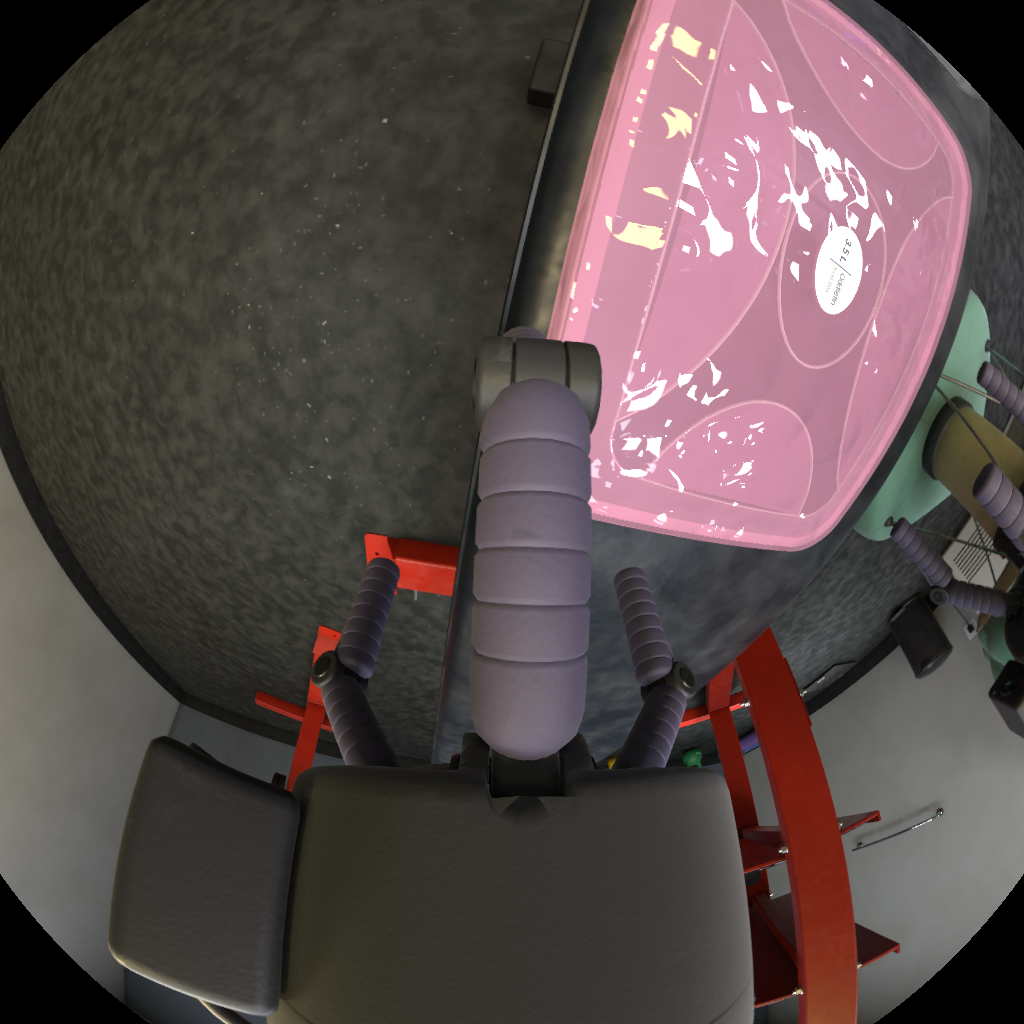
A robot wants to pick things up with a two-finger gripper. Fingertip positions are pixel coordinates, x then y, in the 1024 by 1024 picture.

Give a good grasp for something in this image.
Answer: [[784, 311], [849, 223]]

